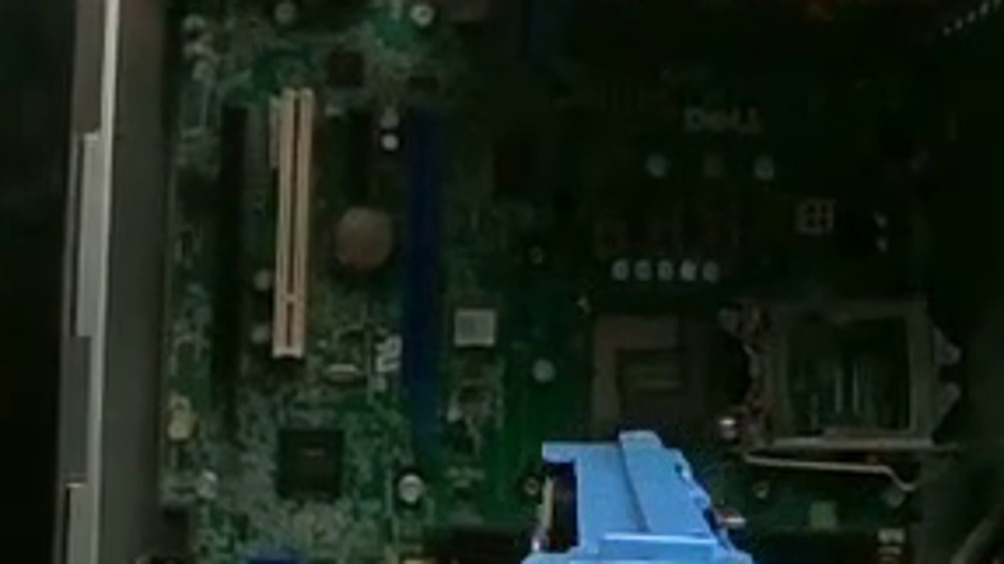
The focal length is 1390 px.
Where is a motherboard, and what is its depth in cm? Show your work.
Position in the image: (624, 204)
Edge pixels: (167, 363), (950, 350)
Span in the image = √((950 - 167)² + (363 - 350)²) = 783 px
True span ≈ 24.8 cm
Depth = focal length × true span / span in the image = 1390 × 24.8 / 783 = 44.0 cm
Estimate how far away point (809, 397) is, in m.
0.445
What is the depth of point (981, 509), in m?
0.460
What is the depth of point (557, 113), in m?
0.456
